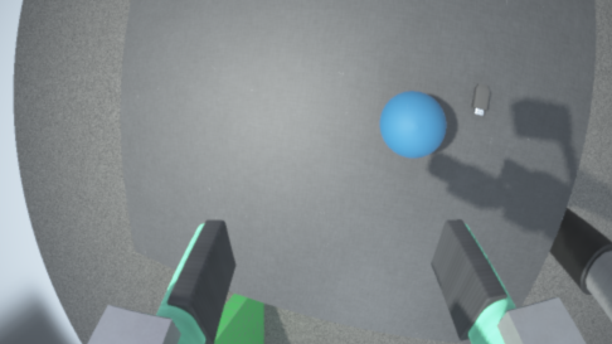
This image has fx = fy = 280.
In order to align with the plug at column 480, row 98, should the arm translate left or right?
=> right
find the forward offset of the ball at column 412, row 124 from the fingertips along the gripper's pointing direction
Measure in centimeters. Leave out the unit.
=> 14.6
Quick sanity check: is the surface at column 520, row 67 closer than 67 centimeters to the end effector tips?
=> yes
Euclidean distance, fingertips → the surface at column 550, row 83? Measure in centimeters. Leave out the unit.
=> 32.6
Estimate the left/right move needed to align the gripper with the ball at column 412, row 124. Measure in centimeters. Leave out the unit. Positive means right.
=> +7.4
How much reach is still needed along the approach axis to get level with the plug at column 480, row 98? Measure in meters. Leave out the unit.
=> 0.186
